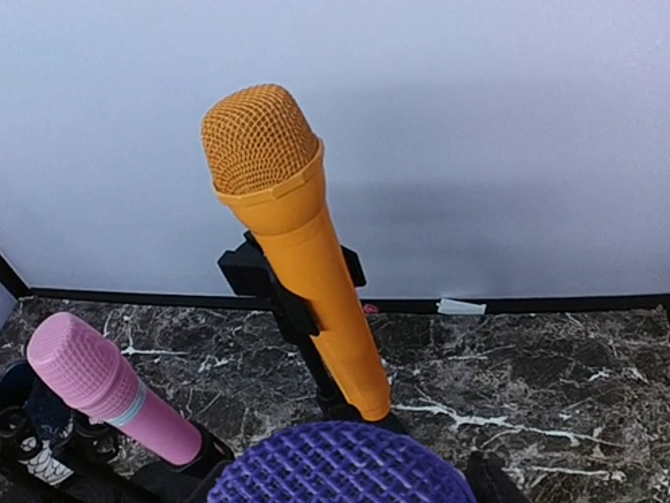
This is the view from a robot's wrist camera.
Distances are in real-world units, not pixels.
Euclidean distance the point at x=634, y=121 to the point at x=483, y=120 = 15.2 cm.
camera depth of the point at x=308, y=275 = 21.1 cm.
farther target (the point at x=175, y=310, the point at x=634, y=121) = The point at x=175, y=310.
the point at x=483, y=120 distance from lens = 40.1 cm.
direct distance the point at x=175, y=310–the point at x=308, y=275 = 51.8 cm.
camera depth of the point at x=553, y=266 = 51.9 cm.
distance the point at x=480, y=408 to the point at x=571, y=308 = 18.3 cm.
